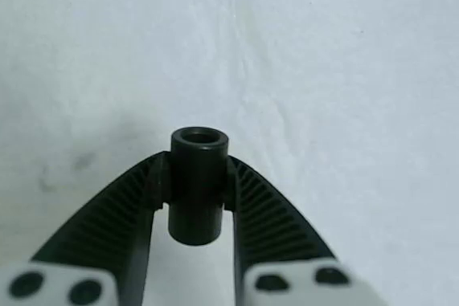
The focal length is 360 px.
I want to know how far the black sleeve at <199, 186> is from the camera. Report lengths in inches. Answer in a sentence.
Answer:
From the viewpoint of this photo, the black sleeve at <199, 186> is 4.9 inches away.
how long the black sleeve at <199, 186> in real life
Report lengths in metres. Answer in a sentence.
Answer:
The physical length of the black sleeve at <199, 186> comes to roughly 0.043 metres.
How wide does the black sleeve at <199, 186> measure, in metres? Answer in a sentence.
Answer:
The black sleeve at <199, 186> is roughly 0.020 metres across.
